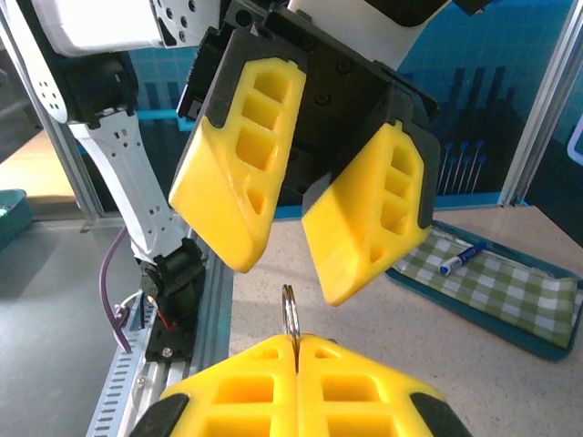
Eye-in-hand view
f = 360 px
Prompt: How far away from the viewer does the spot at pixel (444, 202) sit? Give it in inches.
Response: 34.8 in

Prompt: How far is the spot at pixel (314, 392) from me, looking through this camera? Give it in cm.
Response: 6.4 cm

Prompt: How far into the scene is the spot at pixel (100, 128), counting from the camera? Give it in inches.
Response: 15.5 in

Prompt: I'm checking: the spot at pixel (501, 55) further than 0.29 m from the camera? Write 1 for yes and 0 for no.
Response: 1

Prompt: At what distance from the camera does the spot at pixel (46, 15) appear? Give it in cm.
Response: 31.9 cm

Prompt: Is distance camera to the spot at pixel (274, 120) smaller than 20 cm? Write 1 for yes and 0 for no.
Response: 1

